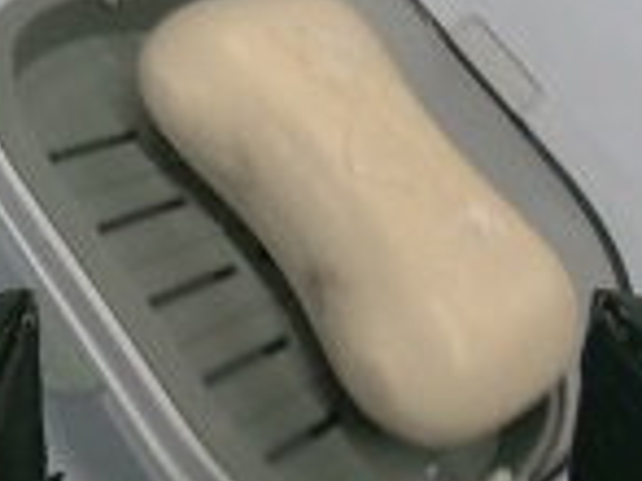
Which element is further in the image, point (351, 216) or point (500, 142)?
point (500, 142)

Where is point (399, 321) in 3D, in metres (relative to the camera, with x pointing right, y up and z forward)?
(0.013, -0.013, 0.157)

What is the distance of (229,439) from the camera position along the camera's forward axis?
148 mm

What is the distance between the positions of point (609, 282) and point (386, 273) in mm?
78

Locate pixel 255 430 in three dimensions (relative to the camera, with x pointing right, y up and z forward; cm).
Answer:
(-1.1, -3.1, 15.5)

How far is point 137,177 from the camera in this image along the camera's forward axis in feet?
0.571

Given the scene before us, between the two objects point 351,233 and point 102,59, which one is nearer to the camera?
point 351,233

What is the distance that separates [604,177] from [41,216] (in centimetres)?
13.7

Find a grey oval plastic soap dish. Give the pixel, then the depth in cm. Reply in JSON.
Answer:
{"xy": [181, 247], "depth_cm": 16.9}

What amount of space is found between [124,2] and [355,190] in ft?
0.205

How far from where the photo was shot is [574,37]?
245 mm

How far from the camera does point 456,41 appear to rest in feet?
0.776

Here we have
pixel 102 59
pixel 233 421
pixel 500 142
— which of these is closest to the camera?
pixel 233 421

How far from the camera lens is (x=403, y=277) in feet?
0.522

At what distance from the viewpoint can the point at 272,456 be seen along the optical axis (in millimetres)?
153

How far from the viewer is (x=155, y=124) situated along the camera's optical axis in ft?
0.587

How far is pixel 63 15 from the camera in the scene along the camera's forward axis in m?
0.181
